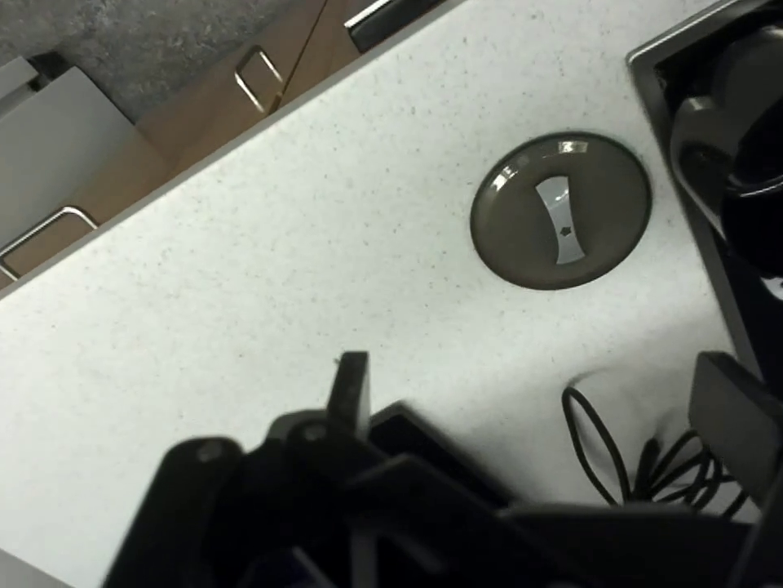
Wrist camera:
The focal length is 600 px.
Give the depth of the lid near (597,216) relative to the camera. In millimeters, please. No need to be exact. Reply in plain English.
It's roughly 373 millimeters from the lens.
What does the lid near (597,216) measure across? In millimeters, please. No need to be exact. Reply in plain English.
Roughly 112 millimeters.
